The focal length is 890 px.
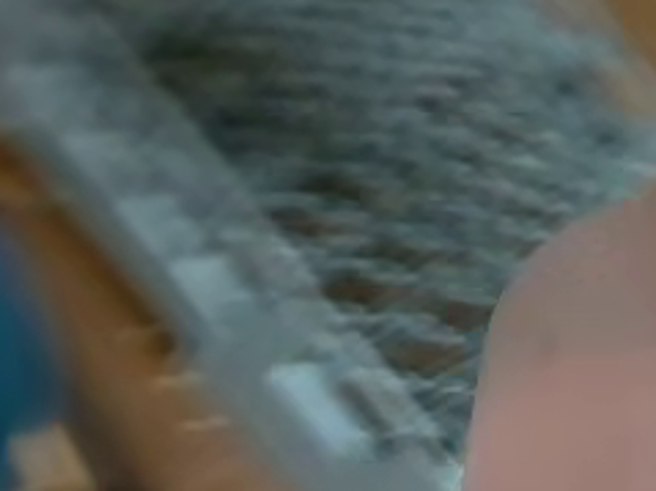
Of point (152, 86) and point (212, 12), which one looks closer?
point (152, 86)

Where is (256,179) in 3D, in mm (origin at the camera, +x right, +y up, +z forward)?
(-42, 41, 564)

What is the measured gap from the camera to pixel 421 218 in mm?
633

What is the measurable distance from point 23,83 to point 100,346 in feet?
0.436

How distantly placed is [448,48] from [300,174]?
0.237 m

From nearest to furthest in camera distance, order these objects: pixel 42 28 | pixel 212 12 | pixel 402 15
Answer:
pixel 42 28, pixel 212 12, pixel 402 15

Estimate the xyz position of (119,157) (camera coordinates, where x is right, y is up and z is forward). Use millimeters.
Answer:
(-97, 42, 444)

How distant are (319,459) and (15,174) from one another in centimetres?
21.5

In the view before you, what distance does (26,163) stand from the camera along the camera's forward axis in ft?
1.612

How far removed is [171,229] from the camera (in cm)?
44.7

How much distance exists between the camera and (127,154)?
44.3 cm

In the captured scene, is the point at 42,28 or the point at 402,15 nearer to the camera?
the point at 42,28

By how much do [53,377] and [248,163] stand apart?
0.185 metres

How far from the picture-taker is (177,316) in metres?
0.464

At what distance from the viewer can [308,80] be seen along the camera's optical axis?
63.1 centimetres

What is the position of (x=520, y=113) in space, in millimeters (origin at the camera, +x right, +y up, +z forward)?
(169, 115, 766)

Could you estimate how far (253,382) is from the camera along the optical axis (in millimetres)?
459

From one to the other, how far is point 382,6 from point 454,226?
199 mm

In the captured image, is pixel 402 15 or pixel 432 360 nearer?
pixel 432 360

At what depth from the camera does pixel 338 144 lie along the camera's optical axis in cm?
62.0

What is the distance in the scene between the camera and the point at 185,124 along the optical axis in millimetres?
550

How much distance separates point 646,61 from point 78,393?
662 mm

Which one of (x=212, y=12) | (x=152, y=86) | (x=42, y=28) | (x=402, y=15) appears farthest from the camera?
(x=402, y=15)
